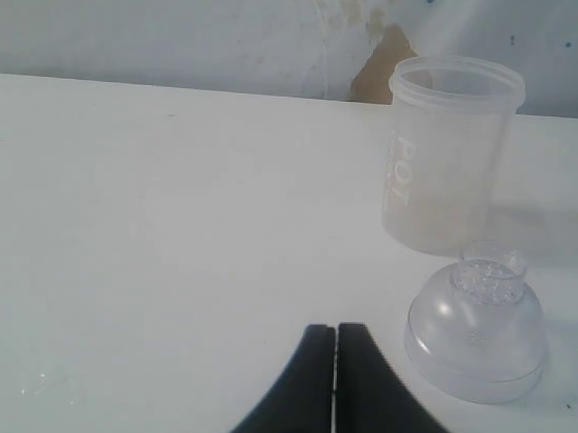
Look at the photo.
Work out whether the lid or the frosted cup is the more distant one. the frosted cup
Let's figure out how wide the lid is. 84 millimeters
